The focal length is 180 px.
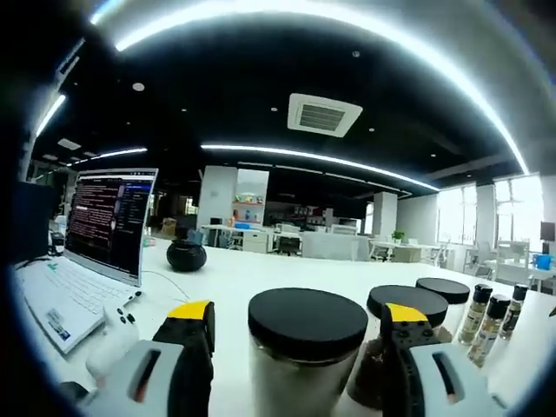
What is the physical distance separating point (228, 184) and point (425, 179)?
5.58 meters

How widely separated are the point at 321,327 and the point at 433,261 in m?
4.02

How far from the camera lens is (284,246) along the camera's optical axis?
3.72 m

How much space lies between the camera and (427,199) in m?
4.74

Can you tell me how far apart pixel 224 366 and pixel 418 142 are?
359.3 cm

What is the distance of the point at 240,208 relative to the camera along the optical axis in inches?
151.74

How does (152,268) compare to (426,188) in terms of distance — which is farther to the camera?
(426,188)

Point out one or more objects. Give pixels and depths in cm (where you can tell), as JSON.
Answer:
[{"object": "open white laptop", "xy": [95, 234]}, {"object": "white bench", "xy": [252, 277], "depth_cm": 53.7}, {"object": "flat black lid", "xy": [307, 346], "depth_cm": 6.9}]

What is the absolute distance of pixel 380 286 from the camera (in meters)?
0.17

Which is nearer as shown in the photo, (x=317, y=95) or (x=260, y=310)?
(x=260, y=310)

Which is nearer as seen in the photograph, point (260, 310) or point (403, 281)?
point (260, 310)

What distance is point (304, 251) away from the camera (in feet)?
3.45

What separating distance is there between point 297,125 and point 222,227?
7.640 feet

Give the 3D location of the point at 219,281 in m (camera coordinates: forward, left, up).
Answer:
(0.452, 0.195, -0.160)

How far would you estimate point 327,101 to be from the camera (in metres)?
1.86

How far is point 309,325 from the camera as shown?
0.08m

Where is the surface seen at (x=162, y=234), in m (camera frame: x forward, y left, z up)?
(4.128, 3.556, -0.339)

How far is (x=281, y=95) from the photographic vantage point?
6.418 feet
